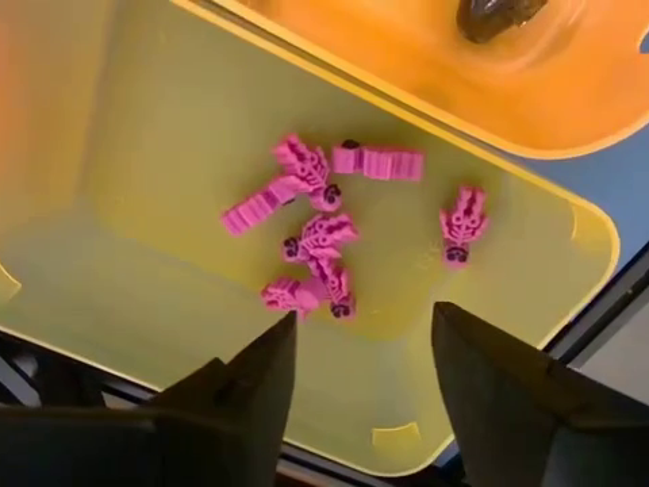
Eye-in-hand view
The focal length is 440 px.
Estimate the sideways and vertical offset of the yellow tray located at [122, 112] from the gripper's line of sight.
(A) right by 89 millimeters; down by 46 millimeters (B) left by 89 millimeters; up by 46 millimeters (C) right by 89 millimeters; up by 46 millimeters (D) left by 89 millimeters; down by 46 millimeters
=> (B) left by 89 millimeters; up by 46 millimeters
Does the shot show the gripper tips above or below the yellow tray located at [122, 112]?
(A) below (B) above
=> (A) below
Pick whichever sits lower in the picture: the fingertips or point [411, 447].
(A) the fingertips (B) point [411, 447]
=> (B) point [411, 447]
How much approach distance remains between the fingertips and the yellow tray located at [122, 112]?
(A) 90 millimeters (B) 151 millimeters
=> (A) 90 millimeters
